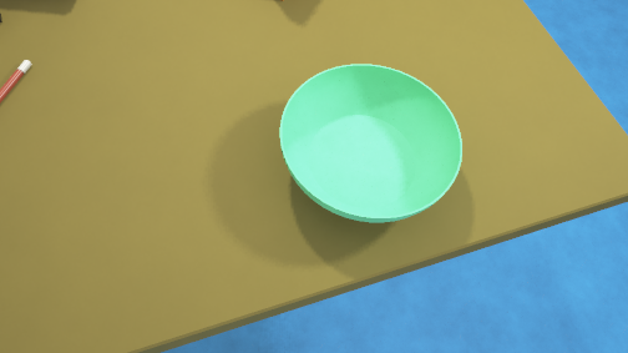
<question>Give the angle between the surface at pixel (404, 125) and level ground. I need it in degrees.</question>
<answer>39°</answer>
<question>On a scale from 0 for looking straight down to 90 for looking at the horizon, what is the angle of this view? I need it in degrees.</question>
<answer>29°</answer>
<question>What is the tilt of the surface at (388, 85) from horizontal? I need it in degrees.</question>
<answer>64°</answer>
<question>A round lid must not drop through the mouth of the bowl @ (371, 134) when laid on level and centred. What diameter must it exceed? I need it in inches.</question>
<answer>6 inches</answer>
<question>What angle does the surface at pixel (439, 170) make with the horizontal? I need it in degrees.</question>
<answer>53°</answer>
